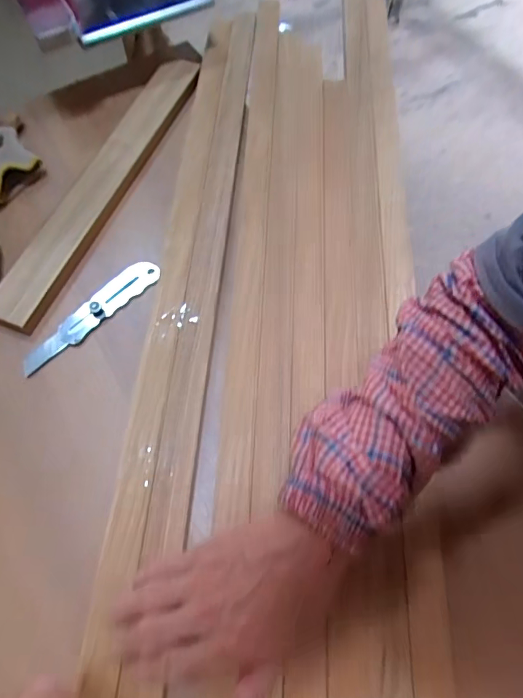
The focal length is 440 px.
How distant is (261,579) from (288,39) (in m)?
0.647

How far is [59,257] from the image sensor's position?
1.539 feet

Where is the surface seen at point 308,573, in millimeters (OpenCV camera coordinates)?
(31, 147, 290)

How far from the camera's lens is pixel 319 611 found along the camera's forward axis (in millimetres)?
296

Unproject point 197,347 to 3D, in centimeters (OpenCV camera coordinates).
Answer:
(-6.3, -0.2, 43.4)

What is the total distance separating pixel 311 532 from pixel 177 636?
0.117 meters

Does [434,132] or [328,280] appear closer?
[328,280]

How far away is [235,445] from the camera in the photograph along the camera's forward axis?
39.5 cm

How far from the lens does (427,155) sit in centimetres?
151.3

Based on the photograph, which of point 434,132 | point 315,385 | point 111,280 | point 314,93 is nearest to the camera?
point 315,385

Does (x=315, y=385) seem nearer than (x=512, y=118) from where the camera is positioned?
Yes

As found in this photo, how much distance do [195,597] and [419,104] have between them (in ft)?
5.774

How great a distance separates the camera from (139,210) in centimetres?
49.3

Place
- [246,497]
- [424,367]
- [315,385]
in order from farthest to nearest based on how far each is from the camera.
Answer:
[315,385], [246,497], [424,367]

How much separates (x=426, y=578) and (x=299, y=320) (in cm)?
25.4

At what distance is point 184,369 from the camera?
426mm

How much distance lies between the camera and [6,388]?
428mm

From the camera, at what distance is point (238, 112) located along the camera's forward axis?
56.8 centimetres

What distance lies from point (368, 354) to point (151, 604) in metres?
0.281

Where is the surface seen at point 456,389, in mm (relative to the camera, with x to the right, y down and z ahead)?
(137, 28, 313)

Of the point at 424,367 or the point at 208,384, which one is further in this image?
the point at 208,384

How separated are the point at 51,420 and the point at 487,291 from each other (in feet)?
1.268

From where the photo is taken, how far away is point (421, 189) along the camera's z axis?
148.1 centimetres
